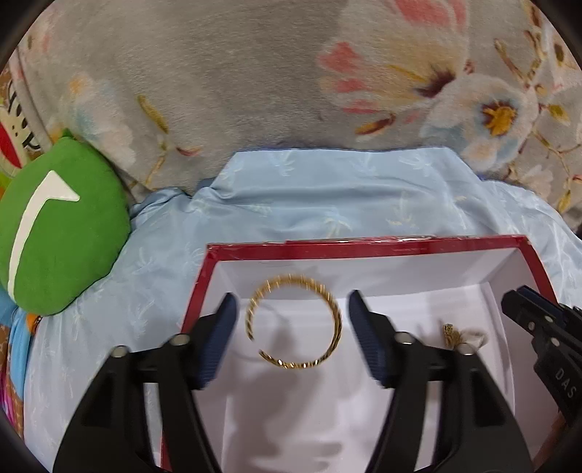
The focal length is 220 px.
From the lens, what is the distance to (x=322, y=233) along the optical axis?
25.5cm

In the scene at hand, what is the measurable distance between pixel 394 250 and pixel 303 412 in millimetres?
159

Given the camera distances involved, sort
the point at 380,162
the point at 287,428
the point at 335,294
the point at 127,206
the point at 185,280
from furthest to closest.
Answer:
the point at 127,206, the point at 380,162, the point at 185,280, the point at 335,294, the point at 287,428

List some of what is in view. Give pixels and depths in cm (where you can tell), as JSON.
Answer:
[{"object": "gold bangle", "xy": [295, 324]}, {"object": "grey floral blanket", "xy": [255, 91], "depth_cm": 21.7}, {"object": "green round cushion", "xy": [62, 233]}, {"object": "pale blue cloth", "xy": [327, 197], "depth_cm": 26.7}, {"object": "red box", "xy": [364, 245], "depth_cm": 15.9}]

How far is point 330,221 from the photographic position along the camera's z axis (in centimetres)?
26.2

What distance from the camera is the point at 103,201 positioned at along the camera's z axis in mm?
268

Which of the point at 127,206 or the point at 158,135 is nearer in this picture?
the point at 158,135

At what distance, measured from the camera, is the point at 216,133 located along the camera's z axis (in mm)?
264

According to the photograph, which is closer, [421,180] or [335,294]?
[335,294]

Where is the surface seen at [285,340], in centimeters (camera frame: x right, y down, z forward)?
(-0.5, 9.9, 19.7)

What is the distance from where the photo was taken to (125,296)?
0.749ft

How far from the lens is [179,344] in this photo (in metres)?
0.069

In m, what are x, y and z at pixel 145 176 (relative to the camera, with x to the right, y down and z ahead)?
(-0.248, -0.102, 0.314)

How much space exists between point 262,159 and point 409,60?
0.223 meters

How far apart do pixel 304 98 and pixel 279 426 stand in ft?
1.104

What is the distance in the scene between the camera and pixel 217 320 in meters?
0.087

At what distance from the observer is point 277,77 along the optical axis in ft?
0.664

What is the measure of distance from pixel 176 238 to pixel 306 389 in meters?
0.238
